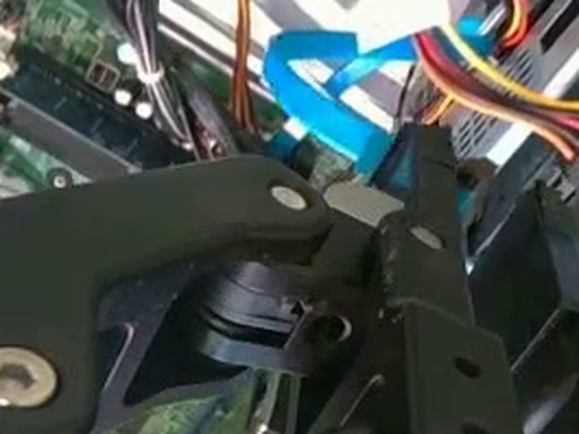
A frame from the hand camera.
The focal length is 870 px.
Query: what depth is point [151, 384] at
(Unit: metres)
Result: 0.103 m
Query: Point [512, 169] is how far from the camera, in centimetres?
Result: 20.6 cm
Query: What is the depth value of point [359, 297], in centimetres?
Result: 11.0 cm
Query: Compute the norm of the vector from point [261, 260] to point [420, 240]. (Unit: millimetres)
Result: 24 mm
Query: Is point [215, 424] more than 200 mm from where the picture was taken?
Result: yes
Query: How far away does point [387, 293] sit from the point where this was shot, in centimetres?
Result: 10.2 cm
